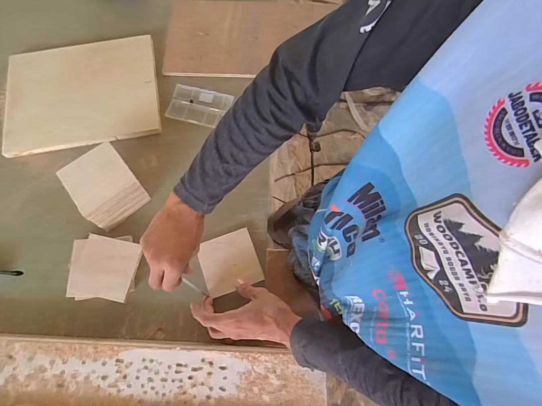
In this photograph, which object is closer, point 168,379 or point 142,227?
point 168,379

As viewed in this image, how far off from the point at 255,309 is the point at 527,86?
0.401 m

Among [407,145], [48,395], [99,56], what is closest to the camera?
[407,145]

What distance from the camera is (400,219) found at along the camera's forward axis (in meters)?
0.325

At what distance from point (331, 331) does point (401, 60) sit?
0.343 meters

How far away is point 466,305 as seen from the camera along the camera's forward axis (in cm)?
28.2

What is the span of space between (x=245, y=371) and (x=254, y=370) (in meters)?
0.015

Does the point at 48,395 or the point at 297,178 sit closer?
the point at 48,395

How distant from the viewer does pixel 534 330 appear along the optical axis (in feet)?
0.755

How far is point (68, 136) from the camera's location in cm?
63.8

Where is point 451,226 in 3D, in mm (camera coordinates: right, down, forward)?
(149, 20, 268)

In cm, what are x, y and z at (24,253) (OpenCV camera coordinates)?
(-45.0, 9.3, 56.8)

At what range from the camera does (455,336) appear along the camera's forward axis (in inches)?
11.96

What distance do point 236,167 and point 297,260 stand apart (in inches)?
8.33

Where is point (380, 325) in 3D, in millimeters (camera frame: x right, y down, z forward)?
(130, 146, 382)

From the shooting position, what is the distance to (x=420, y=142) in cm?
29.7

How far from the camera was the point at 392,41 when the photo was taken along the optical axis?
27.8 centimetres

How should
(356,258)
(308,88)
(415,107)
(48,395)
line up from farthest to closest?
(48,395) → (356,258) → (308,88) → (415,107)

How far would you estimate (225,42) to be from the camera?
0.719 meters

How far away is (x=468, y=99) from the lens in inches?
9.61

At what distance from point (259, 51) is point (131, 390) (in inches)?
27.38

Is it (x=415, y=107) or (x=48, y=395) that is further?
(x=48, y=395)

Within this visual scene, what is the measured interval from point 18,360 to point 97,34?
2.268 feet
